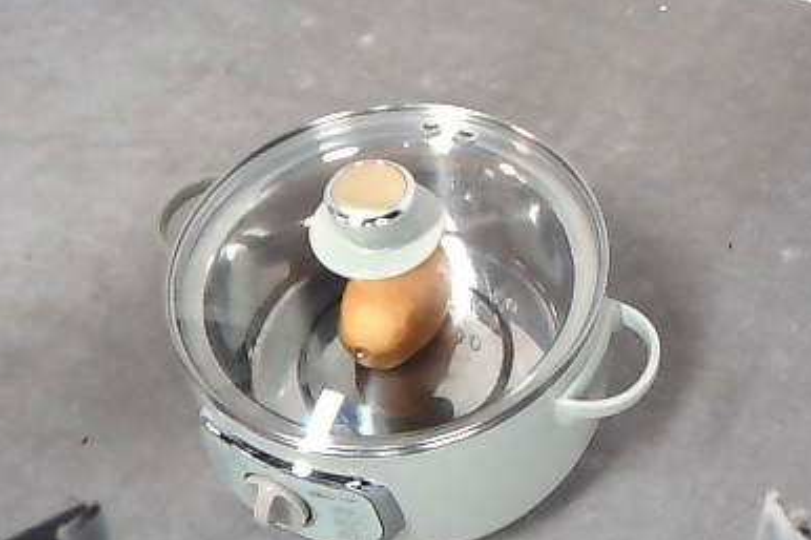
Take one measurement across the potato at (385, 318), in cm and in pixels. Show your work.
Physical span ≈ 6.7 cm
Opposite edges: (341, 336), (447, 295)
Span in pixels = √((447 - 341)² + (336 - 295)²) = 114 px
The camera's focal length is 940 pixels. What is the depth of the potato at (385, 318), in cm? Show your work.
Depth = focal length × physical span / span in pixels = 940 × 6.7 / 114 = 55.2 cm
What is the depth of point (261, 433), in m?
0.46
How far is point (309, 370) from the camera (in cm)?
59.7
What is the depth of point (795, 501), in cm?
56.1
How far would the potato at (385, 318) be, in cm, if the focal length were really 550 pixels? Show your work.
Depth = focal length × physical span / span in pixels = 550 × 6.7 / 114 = 32.3 cm
